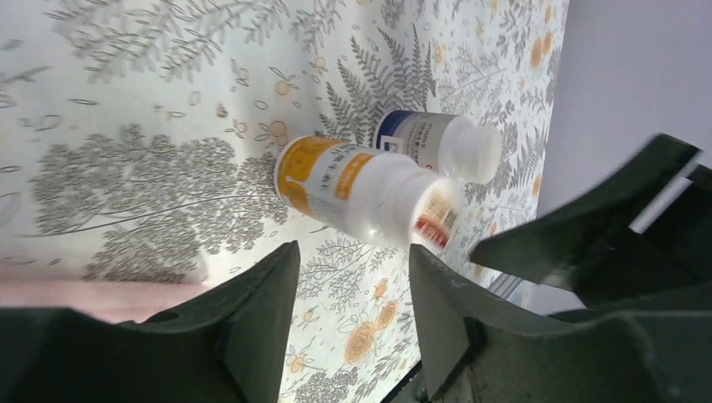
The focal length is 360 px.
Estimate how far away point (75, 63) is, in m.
0.143
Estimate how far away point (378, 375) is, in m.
0.387
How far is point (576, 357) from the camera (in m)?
0.040
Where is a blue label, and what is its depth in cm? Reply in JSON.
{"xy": [396, 117], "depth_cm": 27.7}
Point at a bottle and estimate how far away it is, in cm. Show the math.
Location: (357, 186)
Endpoints: (356, 237), (378, 149)
Size in pixels = √((378 - 356)² + (237 - 149)²) = 91 px
Real size ≈ 4.7 cm
Distance = focal length × real size / size in pixels = 360 × 4.7 / 91 = 18.6 cm
